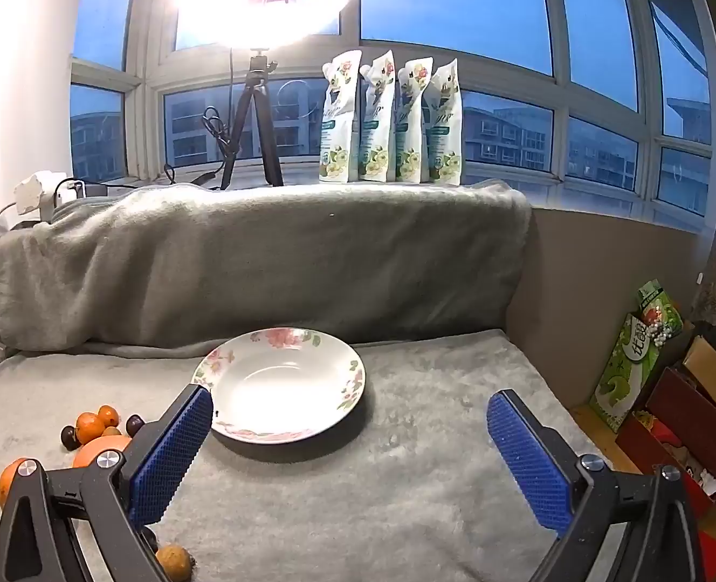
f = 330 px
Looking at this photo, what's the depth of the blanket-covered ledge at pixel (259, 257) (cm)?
Approximately 36.1 cm.
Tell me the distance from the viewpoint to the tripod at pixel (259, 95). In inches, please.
Approximately 15.1 in.
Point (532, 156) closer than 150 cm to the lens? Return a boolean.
True
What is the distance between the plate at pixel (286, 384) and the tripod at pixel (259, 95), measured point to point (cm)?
Approximately 37.4 cm.
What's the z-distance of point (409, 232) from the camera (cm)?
Approximately 38.0 cm.
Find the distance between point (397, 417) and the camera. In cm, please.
Approximately 30.9 cm.
